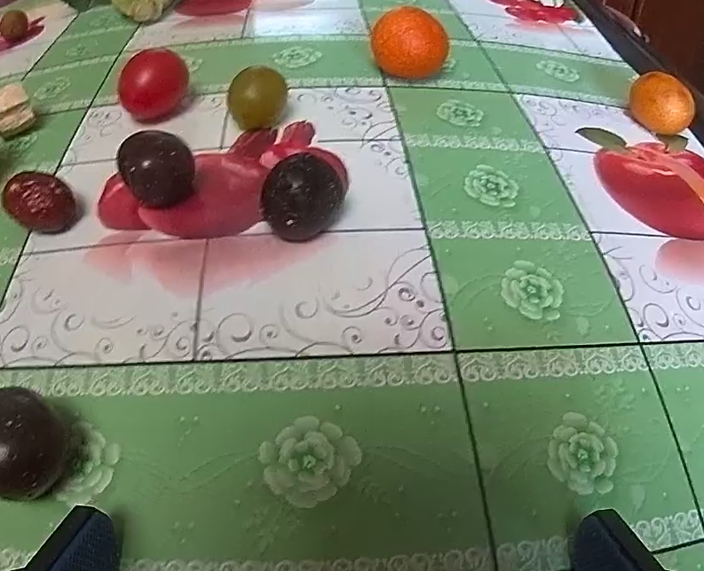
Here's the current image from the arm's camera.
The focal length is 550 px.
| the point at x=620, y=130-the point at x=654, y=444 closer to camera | The point at x=654, y=444. |
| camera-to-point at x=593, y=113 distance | 23.1 centimetres. |
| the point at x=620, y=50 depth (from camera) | 29.0 centimetres. |
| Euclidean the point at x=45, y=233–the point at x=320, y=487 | 13.0 centimetres. |
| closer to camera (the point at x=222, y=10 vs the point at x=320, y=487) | The point at x=320, y=487. |
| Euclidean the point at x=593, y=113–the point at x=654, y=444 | 16.8 centimetres. |
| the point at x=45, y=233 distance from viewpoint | 16.8 centimetres. |
